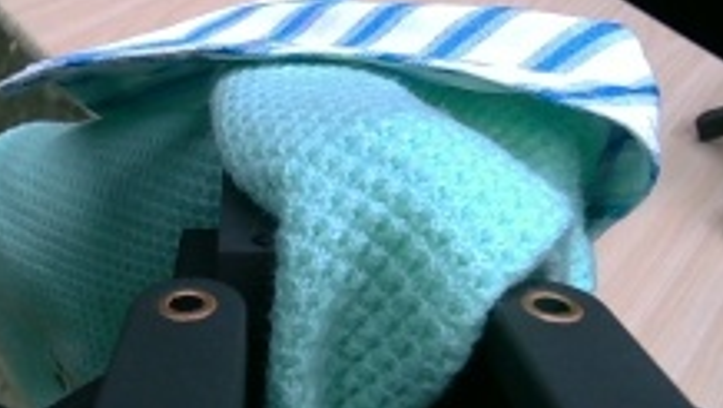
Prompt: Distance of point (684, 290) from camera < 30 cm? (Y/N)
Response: N

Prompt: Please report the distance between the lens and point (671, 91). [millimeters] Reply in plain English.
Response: Point (671, 91) appears at a camera distance of 608 mm.

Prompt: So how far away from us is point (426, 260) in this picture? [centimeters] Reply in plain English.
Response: Measured from the camera, point (426, 260) is 7.9 cm away.

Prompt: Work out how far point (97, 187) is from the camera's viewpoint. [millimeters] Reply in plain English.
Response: From where the picture was taken, point (97, 187) is about 126 mm away.

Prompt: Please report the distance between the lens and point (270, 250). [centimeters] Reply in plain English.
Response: Point (270, 250) lies at roughly 8.1 cm from the camera.

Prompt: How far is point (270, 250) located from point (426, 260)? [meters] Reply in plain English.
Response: Between point (270, 250) and point (426, 260), the distance is 0.017 m.

